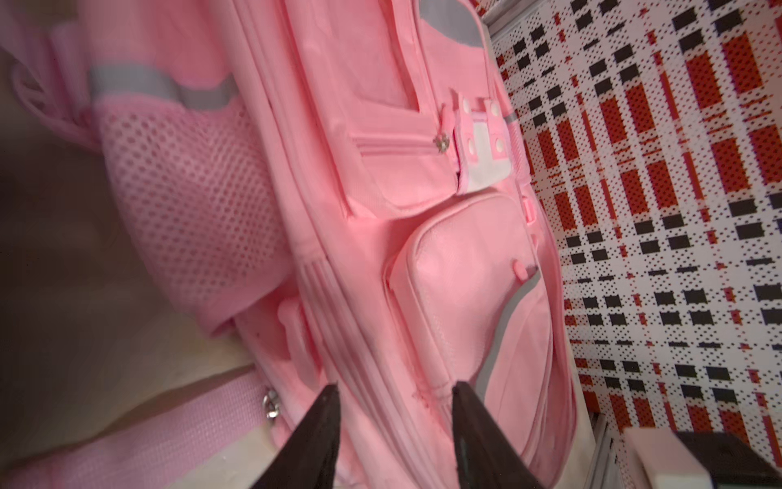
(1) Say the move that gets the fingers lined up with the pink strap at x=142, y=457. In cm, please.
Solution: Move 10 cm left and 3 cm down to align with the pink strap at x=142, y=457.
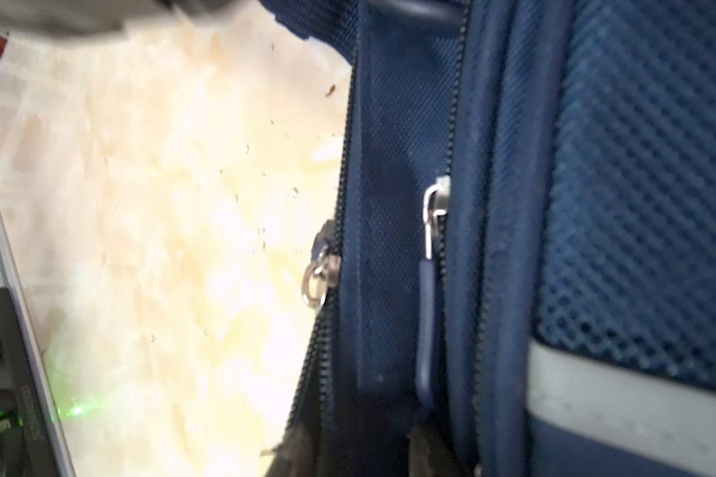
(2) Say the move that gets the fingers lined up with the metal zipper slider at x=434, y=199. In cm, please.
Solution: Move 2 cm right and 5 cm up to align with the metal zipper slider at x=434, y=199.
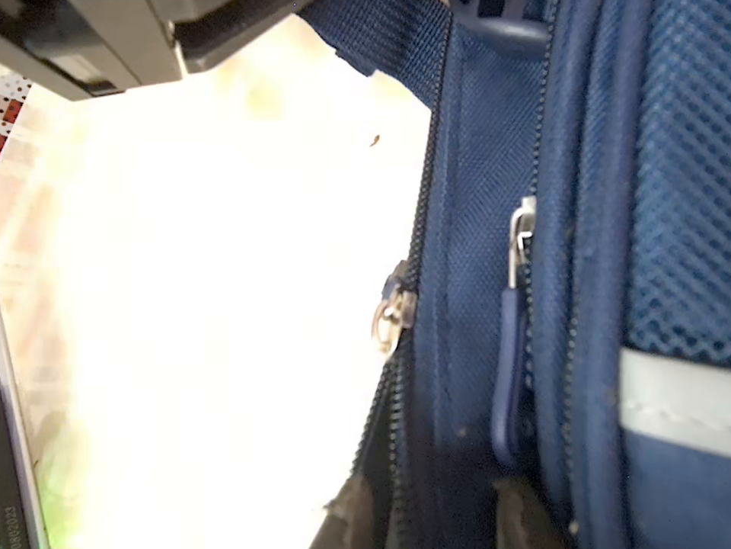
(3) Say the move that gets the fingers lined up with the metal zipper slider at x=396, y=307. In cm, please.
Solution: Move 1 cm left and 3 cm up to align with the metal zipper slider at x=396, y=307.
